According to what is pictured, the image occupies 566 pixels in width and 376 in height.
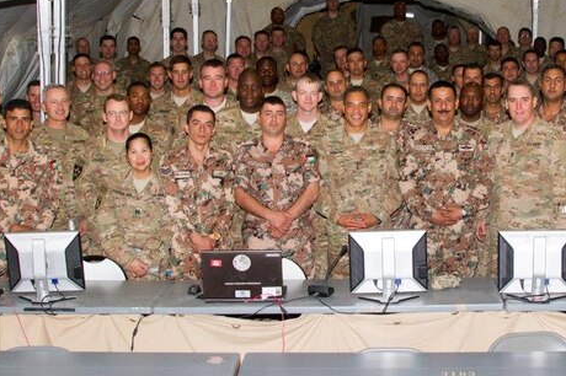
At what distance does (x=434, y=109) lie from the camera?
18.0ft

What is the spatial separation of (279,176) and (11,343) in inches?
67.4

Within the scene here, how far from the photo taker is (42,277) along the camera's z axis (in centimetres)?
466

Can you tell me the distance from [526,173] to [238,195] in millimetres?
1727

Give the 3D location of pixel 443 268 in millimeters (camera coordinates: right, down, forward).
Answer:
(1021, 514, 5690)

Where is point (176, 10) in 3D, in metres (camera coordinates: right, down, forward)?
(-1.38, -2.31, 11.71)

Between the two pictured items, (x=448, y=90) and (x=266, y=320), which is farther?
(x=448, y=90)

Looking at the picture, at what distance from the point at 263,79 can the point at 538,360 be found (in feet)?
14.9

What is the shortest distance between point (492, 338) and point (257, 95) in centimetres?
282

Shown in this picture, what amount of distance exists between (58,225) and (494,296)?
2813 mm

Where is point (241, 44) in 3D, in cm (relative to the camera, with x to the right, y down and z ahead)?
(-44, -152, 953)

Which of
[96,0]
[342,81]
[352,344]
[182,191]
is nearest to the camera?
[352,344]

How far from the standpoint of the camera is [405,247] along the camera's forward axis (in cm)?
441

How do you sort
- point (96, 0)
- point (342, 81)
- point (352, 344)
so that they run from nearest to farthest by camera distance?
1. point (352, 344)
2. point (342, 81)
3. point (96, 0)

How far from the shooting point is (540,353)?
3860mm

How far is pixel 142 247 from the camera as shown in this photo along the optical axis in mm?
5315

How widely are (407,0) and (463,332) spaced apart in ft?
31.2

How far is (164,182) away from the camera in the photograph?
531cm

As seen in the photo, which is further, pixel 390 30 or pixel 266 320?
pixel 390 30

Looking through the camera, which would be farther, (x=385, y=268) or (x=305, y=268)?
(x=305, y=268)

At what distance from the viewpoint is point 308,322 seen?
4.42 m

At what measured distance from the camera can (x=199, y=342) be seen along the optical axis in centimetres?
453

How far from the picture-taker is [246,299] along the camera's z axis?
449cm
